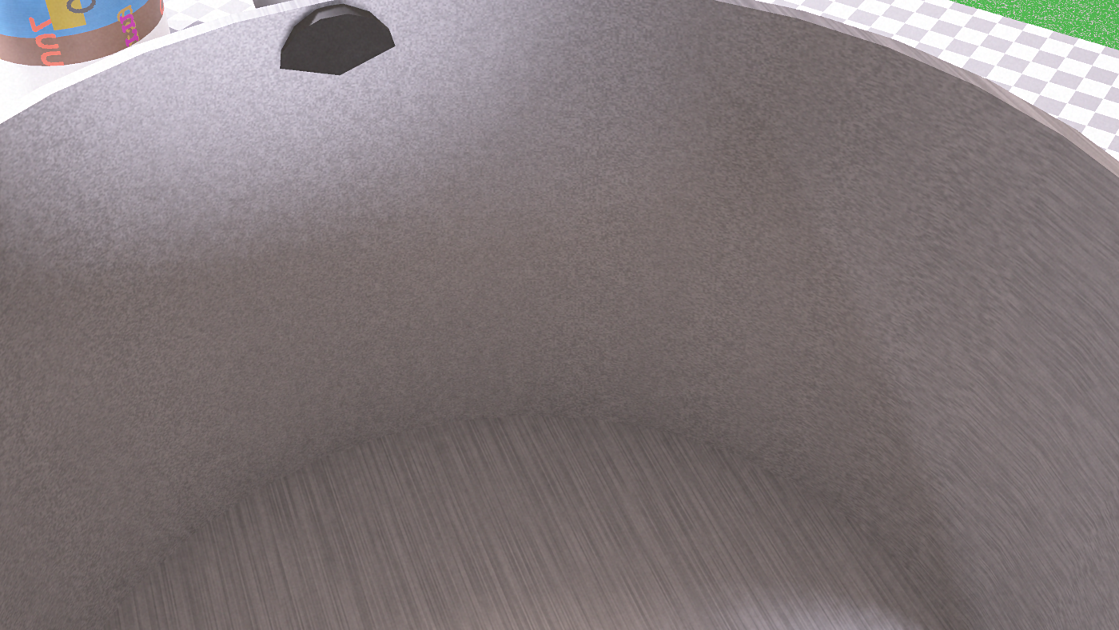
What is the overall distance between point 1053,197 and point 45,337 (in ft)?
0.56

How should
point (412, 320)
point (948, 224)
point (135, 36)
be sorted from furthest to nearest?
point (135, 36) > point (412, 320) > point (948, 224)

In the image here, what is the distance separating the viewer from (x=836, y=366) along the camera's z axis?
267 mm

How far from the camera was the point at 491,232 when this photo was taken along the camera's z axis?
0.27 metres

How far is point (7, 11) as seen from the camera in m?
0.39

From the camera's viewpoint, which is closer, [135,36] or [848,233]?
[848,233]

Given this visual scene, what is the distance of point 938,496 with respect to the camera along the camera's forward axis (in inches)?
10.23

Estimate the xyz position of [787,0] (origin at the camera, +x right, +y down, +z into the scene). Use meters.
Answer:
(0.080, -0.110, 0.460)

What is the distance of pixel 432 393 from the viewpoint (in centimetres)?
30.0

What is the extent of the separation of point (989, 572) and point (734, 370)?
0.07 m

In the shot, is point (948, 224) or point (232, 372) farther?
point (232, 372)

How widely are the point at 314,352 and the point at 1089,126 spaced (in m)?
0.26

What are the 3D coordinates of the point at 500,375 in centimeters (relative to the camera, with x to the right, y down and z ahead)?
(-1.3, 1.4, 30.0)

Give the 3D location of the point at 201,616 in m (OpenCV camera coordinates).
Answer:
(-0.073, 0.062, 0.268)

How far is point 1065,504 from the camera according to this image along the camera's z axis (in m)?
0.22

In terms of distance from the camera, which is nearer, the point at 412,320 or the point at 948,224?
the point at 948,224

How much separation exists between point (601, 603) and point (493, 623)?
0.89 inches

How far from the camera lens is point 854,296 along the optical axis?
0.833 ft

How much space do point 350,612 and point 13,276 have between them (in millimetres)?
98

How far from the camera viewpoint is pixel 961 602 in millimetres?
263

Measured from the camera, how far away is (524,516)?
11.32 inches

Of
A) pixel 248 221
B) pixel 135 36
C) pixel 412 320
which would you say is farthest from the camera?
pixel 135 36
